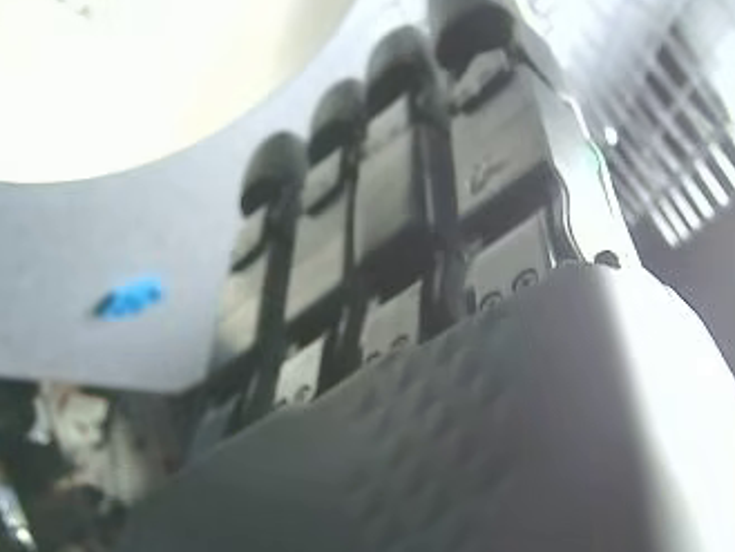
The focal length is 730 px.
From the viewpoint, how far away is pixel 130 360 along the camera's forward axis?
708 mm

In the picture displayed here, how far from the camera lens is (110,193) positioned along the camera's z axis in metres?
0.394

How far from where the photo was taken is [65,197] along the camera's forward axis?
37.5 centimetres

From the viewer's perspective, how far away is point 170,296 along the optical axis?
604 millimetres

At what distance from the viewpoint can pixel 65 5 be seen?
0.252 meters

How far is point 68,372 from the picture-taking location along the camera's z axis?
0.642 metres

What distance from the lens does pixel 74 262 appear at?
45.3 cm

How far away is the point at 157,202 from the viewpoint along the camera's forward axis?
43.4 centimetres

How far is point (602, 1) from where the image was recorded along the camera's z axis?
49.5cm
